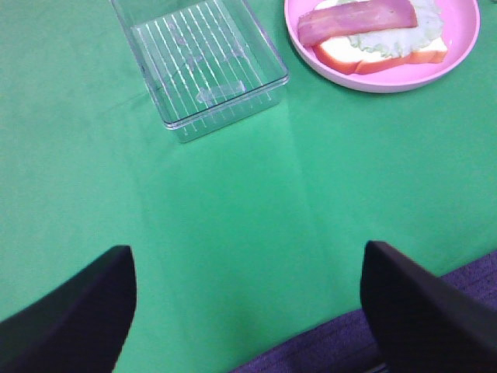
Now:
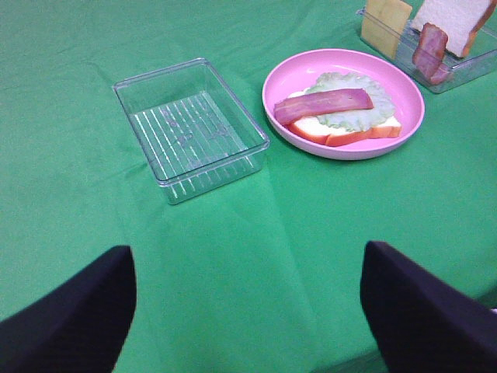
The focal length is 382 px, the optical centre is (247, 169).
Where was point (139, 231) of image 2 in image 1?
[149, 172]
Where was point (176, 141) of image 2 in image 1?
[185, 63]
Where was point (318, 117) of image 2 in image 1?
[349, 38]
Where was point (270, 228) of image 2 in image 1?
[287, 172]
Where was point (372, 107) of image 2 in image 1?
[416, 25]
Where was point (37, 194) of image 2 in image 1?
[40, 126]
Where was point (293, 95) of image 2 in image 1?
[323, 5]
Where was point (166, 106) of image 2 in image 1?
[172, 16]
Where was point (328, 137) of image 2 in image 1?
[359, 63]
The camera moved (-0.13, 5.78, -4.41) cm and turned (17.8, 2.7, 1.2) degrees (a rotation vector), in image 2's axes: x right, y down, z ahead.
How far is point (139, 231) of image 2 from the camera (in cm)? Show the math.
Same point in image 1: (149, 172)
Lens distortion: small
Without the rotation = (149, 172) rotated by (-17.8, -2.7, -1.2) degrees = (125, 298)
Disparity in y = 298 - 231 = 67 px
Pixels from centre = 298 - 169 = 129 px
Depth = (focal length * move down - pixels from centre * move ahead) / disparity = (382 * 5.78 - 129 * (-4.41)) / 67 = (2207.96 - (-568.89)) / 67 = 2776.85 / 67 = 41.4 cm
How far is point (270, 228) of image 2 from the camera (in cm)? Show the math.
Same point in image 1: (287, 172)
Lens distortion: small
Without the rotation = (287, 172) rotated by (-17.8, -2.7, -1.2) degrees = (272, 294)
Disparity in y = 294 - 228 = 66 px
Pixels from centre = 294 - 169 = 125 px
Depth = (focal length * move down - pixels from centre * move ahead) / disparity = (382 * 5.78 - 125 * (-4.41)) / 66 = (2207.96 - (-551.25)) / 66 = 2759.21 / 66 = 41.8 cm
